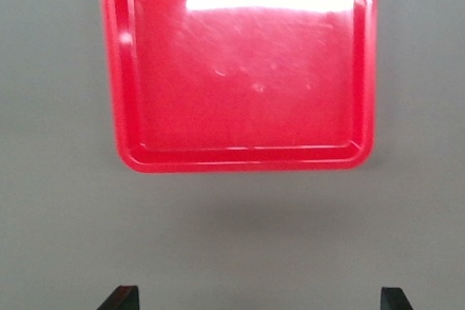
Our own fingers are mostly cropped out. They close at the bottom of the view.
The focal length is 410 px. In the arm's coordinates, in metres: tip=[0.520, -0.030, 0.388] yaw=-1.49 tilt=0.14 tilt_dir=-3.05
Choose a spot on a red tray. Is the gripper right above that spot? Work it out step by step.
Red tray: pixel (243, 57)
Spot straight below the gripper: (278, 119)
Offset right in the picture ≈ -0.044 m
Offset up in the picture ≈ 0.085 m
Picture right, in the arm's axes = (cos(yaw), sin(yaw)) = (cos(-1.49), sin(-1.49)) = (0.081, -0.997)
Picture up, in the arm's axes = (-sin(yaw), cos(yaw)) = (0.997, 0.081)
Move = offset right * picture right + offset up * picture up = -0.044 * (0.081, -0.997) + 0.085 * (0.997, 0.081) = (0.081, 0.051) m
Target = tip + move = (0.520, -0.030) + (0.081, 0.051) = (0.601, 0.021) m
Distance to move = sqrt(0.081^2 + 0.051^2) = 0.096 m
Lined up (within 0.02 m)? 0.096 >= 0.02, so no
